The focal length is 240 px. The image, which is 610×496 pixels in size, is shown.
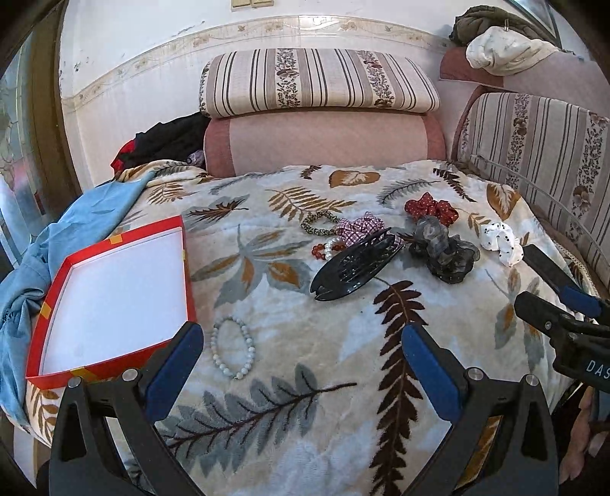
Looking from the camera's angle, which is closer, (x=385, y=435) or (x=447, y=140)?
(x=385, y=435)

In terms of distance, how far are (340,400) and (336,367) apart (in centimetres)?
2.9

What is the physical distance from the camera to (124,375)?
0.190 ft

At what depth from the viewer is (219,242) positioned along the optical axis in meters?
0.335

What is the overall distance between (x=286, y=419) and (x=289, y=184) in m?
0.465

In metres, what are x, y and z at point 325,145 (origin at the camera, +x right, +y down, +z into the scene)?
(0.065, -0.322, 0.629)

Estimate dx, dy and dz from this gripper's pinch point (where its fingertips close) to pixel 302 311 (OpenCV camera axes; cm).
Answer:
(-0.1, 2.2, 10.1)

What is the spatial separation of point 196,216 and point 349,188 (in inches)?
12.39

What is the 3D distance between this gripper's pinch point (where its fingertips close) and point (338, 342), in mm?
86

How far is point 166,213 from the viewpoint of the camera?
442mm

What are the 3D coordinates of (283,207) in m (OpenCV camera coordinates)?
(-0.036, -0.088, 0.422)

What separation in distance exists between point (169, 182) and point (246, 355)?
59.9cm

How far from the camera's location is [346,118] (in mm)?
601

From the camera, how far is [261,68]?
20.81 inches

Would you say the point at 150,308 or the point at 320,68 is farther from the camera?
the point at 320,68

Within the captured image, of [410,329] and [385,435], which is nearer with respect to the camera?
[410,329]

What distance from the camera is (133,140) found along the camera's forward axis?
710mm

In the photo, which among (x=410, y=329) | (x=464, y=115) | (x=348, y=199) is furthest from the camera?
(x=464, y=115)

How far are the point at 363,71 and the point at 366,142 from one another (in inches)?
9.69

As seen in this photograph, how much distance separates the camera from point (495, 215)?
15.00 inches

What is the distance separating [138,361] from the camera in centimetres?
15.5

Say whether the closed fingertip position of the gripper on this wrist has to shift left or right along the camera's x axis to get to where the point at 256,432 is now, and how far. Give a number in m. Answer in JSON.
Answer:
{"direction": "left", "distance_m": 0.035}

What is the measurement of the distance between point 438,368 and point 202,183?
0.665 metres

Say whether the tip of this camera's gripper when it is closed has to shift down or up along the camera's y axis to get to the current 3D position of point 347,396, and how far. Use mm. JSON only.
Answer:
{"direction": "down", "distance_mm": 75}

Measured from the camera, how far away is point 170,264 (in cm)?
29.0

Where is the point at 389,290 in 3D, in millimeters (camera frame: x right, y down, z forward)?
(96, 39, 249)

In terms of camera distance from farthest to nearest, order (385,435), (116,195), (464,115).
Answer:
(464,115)
(116,195)
(385,435)
